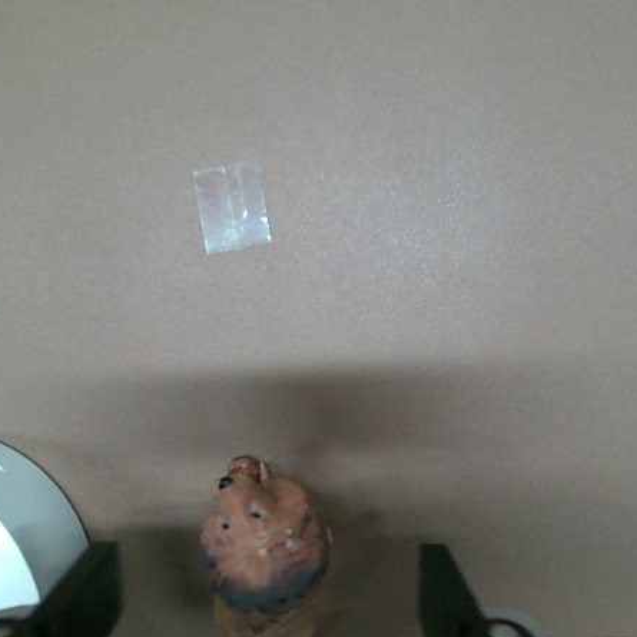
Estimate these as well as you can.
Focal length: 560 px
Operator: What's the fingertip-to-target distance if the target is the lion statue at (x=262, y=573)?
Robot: The fingertips are 23 millimetres from the lion statue at (x=262, y=573).
